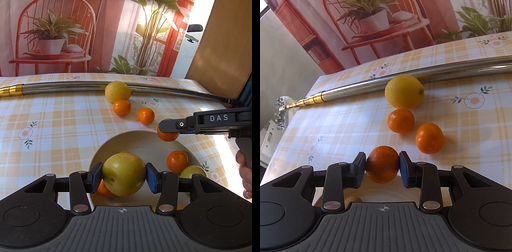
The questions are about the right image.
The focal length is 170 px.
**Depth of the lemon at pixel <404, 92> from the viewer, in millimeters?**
239mm.

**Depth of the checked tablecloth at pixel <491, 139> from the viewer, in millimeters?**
173mm.

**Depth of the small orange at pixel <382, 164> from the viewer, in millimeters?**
125mm.

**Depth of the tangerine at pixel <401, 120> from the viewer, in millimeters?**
230mm.

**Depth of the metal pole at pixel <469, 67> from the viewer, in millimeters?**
230mm.

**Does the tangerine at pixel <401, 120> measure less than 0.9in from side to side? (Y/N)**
N.

